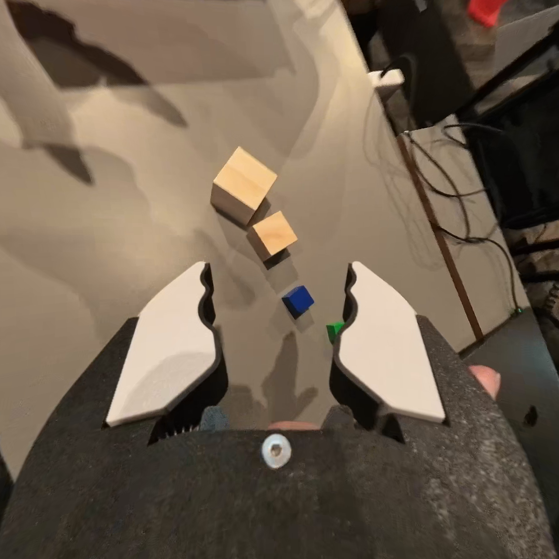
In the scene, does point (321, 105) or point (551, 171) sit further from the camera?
point (551, 171)

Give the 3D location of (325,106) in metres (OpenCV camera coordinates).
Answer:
(0.071, -0.264, 0.371)

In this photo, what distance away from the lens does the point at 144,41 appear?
29.2cm

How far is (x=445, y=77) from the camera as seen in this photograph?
0.41 m

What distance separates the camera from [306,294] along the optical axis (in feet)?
0.96

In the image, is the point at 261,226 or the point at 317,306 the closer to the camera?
the point at 261,226

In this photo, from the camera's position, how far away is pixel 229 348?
0.28 meters

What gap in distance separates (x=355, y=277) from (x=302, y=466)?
78 millimetres

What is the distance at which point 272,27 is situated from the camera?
0.36m

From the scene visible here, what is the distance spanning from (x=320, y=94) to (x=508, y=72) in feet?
5.91

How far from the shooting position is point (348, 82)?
39.1 centimetres

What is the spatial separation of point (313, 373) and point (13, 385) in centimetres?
29.1

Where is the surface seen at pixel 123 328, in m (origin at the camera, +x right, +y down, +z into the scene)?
(-0.053, 0.017, 0.085)

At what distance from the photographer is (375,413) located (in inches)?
2.53

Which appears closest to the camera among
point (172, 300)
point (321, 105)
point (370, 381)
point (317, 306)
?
point (370, 381)

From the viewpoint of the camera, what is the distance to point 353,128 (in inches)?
15.07

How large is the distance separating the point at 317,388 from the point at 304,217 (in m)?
0.22

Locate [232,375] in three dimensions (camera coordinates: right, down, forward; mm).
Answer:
(-53, 109, 279)

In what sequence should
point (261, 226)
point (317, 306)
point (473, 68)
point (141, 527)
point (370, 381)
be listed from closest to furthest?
point (141, 527)
point (370, 381)
point (261, 226)
point (317, 306)
point (473, 68)

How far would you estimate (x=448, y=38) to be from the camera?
40.2cm

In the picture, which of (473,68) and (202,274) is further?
(473,68)

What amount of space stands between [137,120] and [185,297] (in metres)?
0.29

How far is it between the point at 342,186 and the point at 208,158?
190mm
